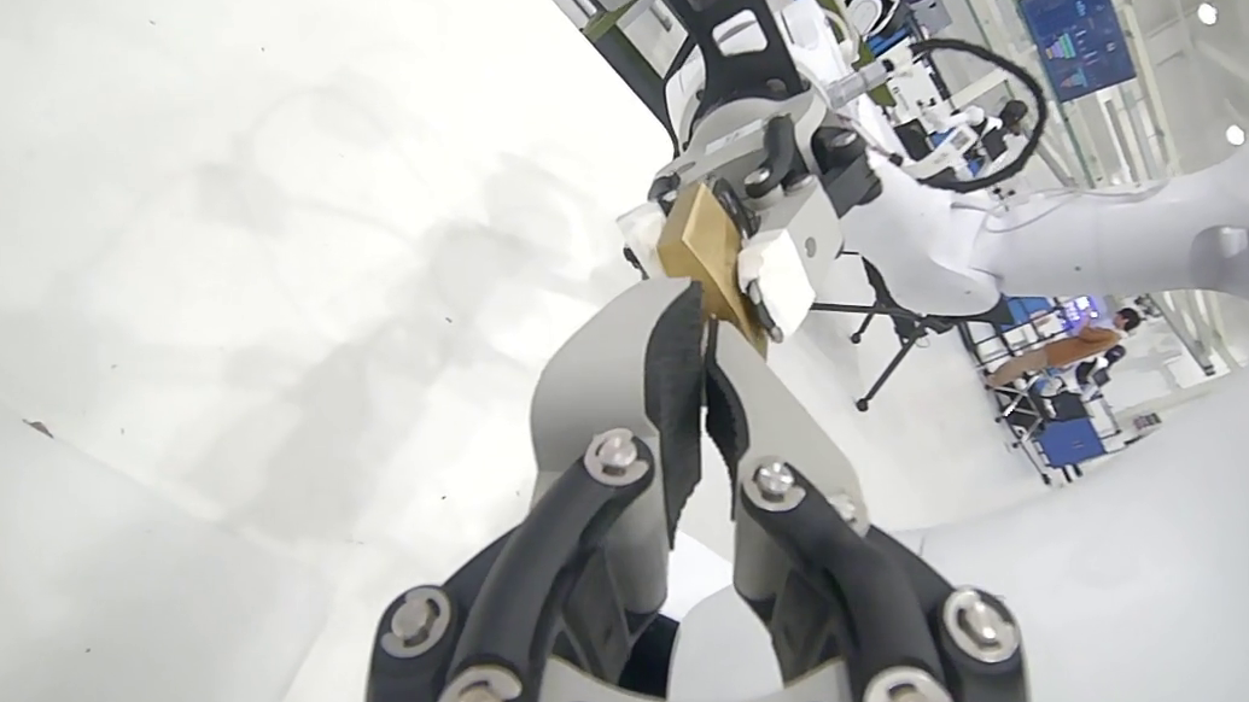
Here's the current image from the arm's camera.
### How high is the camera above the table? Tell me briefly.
The camera is 26.0 centimetres above the table.

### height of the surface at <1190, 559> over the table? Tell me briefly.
Relative to the table, the height of the surface at <1190, 559> is 27.3 centimetres.

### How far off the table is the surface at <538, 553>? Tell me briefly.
Relative to the table, the height of the surface at <538, 553> is 19.7 centimetres.

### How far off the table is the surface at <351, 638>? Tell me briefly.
Measured up from the table, the surface at <351, 638> is at 0.0 centimetres.

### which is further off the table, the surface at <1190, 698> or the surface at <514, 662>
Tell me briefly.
Of the surface at <1190, 698> and the surface at <514, 662>, the surface at <1190, 698> is higher.

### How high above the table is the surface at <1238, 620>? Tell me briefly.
Relative to the table, the height of the surface at <1238, 620> is 27.9 centimetres.

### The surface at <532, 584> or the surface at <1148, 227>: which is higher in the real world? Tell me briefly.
The one that's higher is the surface at <1148, 227>.

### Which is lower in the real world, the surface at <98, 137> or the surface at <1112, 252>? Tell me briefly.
The one that's lower is the surface at <98, 137>.

